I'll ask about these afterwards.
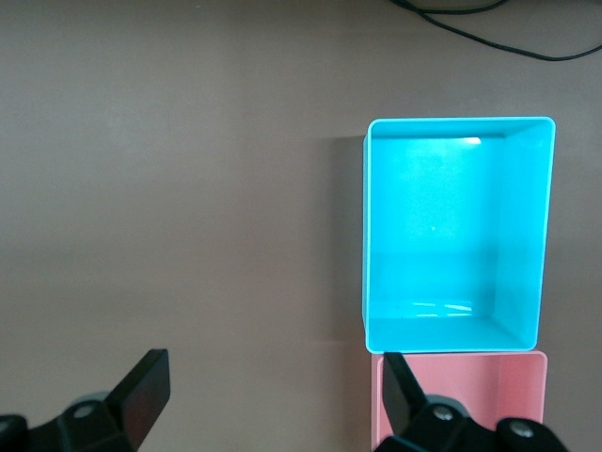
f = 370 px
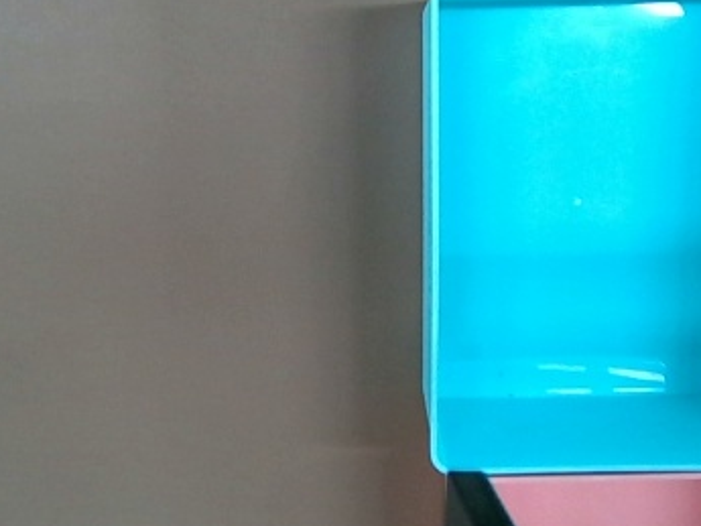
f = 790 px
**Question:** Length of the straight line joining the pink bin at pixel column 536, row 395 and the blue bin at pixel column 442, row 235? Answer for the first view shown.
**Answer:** About 26.6 cm apart.

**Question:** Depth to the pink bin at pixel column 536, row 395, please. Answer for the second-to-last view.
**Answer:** The pink bin at pixel column 536, row 395 sits about 52.7 cm away.

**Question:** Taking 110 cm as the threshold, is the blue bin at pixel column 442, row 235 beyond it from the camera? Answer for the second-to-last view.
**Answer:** no

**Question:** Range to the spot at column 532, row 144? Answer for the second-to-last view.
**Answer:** That's 49.9 cm.

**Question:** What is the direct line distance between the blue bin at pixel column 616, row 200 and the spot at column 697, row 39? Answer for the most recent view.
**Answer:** Around 12.6 cm.

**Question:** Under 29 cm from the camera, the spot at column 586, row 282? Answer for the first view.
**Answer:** no

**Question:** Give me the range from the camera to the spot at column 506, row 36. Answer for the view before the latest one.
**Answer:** The depth is 54.2 cm.

